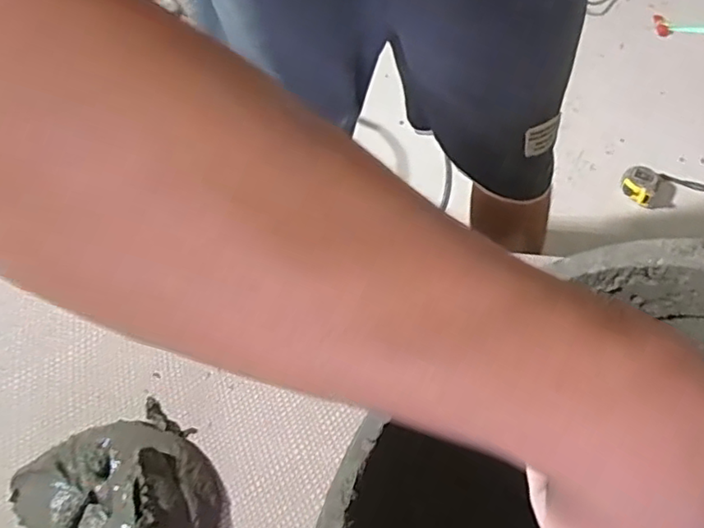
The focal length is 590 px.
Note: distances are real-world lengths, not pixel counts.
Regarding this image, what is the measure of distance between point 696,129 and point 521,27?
856 millimetres

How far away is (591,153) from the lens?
115.4 cm

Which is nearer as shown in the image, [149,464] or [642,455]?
[642,455]

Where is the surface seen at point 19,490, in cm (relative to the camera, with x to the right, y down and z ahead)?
(-29.7, 20.5, 57.1)

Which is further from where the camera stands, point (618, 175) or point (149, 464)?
point (618, 175)

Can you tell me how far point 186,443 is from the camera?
0.576 m

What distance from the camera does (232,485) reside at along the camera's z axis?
0.561m

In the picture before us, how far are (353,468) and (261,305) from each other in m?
0.264

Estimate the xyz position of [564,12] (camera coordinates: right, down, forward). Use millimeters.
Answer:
(206, -243, 546)

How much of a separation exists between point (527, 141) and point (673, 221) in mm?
585

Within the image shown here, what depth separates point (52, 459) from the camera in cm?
56.2

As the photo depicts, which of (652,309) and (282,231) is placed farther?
(652,309)

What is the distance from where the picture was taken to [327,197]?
0.147 metres

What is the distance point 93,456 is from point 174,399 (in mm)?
86

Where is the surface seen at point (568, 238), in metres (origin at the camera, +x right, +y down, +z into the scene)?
(0.414, -0.049, 1.077)

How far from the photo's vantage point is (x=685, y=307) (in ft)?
1.131

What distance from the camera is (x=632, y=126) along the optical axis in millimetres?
1216

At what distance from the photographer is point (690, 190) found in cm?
106.9

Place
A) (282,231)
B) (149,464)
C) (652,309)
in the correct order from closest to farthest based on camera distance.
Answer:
(282,231) → (652,309) → (149,464)

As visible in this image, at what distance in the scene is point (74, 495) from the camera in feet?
1.771

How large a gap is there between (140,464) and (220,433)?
0.080 meters

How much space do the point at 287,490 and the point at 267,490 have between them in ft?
0.060

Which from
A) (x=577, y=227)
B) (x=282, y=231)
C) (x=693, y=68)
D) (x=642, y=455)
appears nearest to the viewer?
(x=282, y=231)
